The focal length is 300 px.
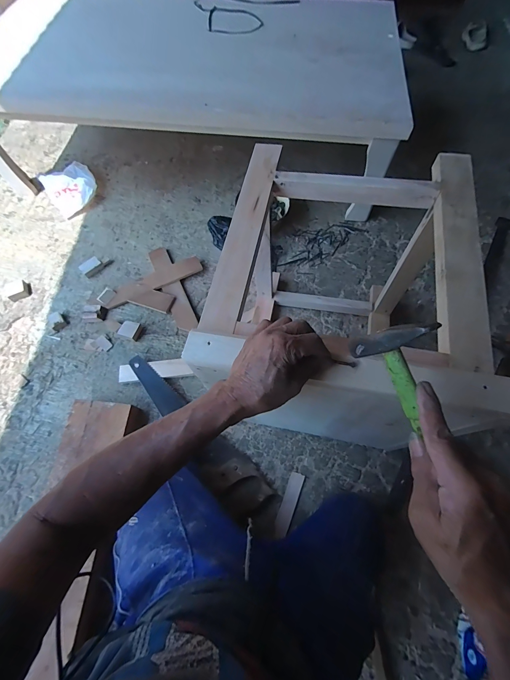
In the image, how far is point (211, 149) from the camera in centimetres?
127.9

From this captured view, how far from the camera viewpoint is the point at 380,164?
0.892 metres

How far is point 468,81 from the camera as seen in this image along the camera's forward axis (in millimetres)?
1386

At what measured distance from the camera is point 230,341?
0.411m

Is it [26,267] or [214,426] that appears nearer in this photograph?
[214,426]

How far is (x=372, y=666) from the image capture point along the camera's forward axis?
2.016ft

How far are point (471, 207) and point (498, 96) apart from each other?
1.421 metres

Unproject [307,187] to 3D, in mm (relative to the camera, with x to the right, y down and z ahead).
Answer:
(100, -287, 569)

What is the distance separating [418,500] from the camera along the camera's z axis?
0.254m

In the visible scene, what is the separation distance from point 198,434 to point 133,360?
2.017 ft

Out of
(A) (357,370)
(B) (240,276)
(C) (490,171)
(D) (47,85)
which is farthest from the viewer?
(C) (490,171)

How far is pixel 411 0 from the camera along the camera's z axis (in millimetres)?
1784

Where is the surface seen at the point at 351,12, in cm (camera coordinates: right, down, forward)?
(32.5, -110.7, 101.9)

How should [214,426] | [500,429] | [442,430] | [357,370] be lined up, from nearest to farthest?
[442,430]
[214,426]
[357,370]
[500,429]

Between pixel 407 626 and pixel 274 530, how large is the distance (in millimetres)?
327

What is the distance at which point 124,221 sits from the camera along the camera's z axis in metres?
1.118

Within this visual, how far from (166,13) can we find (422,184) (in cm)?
115.4

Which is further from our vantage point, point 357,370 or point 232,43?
point 232,43

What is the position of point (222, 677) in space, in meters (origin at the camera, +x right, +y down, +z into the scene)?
(-0.032, 0.334, 0.298)

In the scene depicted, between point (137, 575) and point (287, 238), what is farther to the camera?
point (287, 238)

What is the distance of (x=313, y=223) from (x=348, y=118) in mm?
354

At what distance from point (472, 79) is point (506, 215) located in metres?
0.824

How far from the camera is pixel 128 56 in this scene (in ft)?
3.181
